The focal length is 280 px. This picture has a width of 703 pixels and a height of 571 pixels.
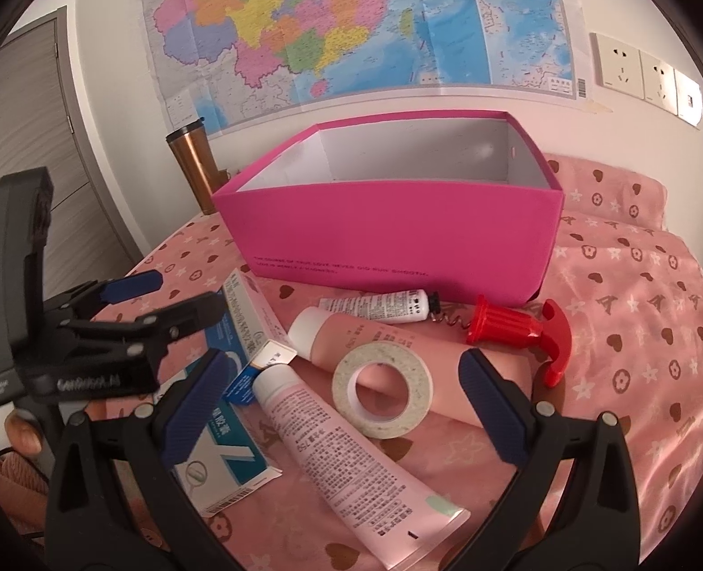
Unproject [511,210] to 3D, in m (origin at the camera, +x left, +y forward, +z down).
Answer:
(-0.097, 0.141, -0.044)

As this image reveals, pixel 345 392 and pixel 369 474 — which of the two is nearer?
pixel 369 474

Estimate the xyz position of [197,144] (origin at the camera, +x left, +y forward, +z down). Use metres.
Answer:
(0.292, 0.413, -0.265)

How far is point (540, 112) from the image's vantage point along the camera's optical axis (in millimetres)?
259

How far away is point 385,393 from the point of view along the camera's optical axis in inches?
6.17

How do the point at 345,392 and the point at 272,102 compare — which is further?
the point at 272,102

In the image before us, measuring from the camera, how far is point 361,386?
0.176m

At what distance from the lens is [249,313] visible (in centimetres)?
18.7

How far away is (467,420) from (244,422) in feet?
0.455

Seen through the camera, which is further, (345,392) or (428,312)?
(428,312)

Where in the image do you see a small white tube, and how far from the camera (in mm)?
(381,306), 208 mm

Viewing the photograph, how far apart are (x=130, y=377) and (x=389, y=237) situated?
178mm

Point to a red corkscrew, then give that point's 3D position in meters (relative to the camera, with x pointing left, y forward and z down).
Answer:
(519, 335), at (-0.112, 0.157, 0.035)

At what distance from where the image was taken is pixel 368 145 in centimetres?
37.6

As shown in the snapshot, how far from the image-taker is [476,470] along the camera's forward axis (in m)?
0.117

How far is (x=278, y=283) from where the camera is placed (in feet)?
0.928

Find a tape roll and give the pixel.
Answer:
[381, 390]

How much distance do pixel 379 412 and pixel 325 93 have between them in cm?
45.7

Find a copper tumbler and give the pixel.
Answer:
(193,168)

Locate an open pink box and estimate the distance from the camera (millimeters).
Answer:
[398,235], 188 millimeters

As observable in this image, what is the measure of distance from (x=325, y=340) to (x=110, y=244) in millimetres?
1448

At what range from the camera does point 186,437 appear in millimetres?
63
